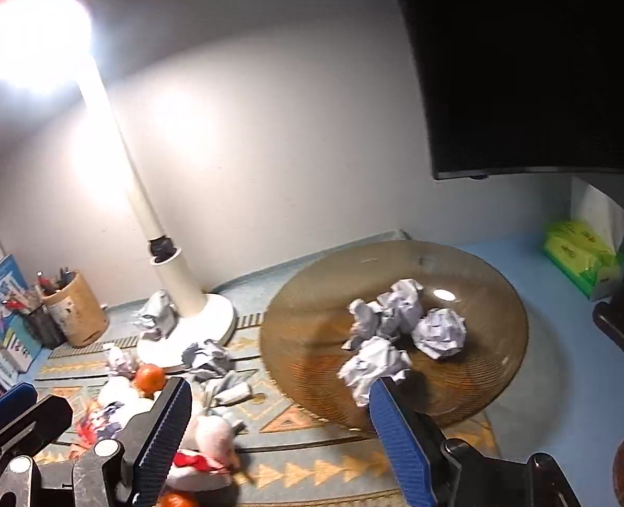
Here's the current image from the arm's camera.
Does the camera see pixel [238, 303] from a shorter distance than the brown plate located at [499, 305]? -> no
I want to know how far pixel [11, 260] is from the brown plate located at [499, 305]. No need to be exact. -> ~0.84 m
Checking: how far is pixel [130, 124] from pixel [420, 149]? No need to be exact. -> ~0.42 m
